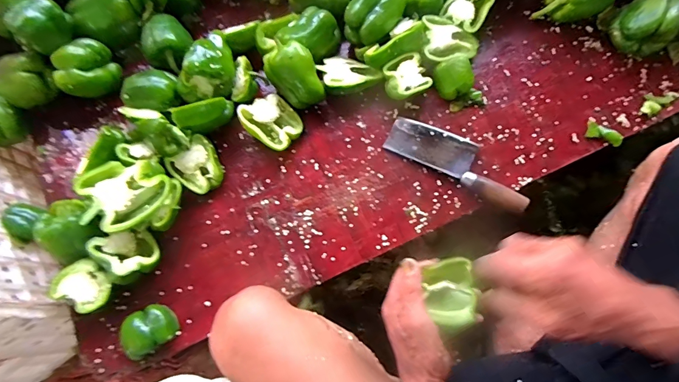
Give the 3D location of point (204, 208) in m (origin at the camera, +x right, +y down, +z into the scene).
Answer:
(-0.202, 0.026, 0.578)

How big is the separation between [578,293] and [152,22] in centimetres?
66.5

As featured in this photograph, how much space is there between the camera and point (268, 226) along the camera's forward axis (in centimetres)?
56.4

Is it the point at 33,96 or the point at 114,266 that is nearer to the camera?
the point at 114,266

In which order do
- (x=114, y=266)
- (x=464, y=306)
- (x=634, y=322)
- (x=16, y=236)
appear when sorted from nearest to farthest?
1. (x=634, y=322)
2. (x=464, y=306)
3. (x=114, y=266)
4. (x=16, y=236)

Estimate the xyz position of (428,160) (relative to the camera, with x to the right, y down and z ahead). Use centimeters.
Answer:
(13.4, -4.6, 56.9)

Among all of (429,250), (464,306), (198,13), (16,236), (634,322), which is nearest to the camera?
(634,322)

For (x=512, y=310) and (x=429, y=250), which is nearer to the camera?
(x=512, y=310)

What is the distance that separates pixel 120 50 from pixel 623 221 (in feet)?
2.714

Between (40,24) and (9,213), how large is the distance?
276 millimetres

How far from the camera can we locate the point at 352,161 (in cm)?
58.5

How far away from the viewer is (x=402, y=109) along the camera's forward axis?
1.992ft

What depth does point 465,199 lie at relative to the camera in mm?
561

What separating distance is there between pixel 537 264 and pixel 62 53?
0.681 meters

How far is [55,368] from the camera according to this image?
2.455 feet

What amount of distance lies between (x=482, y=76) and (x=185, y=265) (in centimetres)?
55.0

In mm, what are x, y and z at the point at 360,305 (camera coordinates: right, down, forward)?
(47, 246, 821)

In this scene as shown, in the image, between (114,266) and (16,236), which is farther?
(16,236)

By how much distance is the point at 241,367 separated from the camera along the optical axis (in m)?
0.370

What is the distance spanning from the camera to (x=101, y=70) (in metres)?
0.609

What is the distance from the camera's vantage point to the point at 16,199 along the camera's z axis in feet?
2.071

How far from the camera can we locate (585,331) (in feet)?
1.062

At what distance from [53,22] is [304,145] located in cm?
40.0
